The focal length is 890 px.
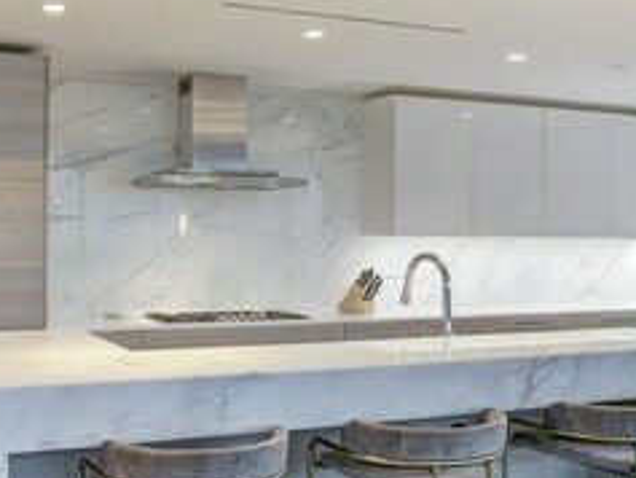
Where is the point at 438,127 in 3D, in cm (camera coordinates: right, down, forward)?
(75, -72, 579)

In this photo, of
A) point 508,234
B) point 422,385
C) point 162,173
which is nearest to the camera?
point 422,385

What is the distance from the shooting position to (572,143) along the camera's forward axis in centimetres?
638

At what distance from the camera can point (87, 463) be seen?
222cm

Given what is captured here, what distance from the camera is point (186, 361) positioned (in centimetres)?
247

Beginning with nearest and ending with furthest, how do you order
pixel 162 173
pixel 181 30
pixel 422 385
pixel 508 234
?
pixel 422 385 < pixel 181 30 < pixel 162 173 < pixel 508 234

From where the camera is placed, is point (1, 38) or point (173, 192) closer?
point (1, 38)

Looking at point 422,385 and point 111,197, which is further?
point 111,197

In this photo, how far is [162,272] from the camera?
540cm

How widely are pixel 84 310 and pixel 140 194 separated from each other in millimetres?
773

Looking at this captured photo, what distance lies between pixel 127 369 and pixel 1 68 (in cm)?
259

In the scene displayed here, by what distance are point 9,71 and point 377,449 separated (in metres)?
2.96

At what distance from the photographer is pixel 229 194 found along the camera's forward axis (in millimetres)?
5597

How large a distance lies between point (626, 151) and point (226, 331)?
133 inches

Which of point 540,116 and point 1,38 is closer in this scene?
point 1,38

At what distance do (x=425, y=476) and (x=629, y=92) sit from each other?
4258mm

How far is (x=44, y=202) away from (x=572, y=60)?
114 inches

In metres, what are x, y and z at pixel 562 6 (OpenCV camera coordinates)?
(0.99, -0.96, 3.76)

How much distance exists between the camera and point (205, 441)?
8.08 feet

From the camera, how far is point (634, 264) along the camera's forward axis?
7.23 meters

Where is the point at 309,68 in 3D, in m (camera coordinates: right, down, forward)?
(-0.06, -0.97, 5.03)

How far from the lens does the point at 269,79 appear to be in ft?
17.6

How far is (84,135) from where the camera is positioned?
203 inches
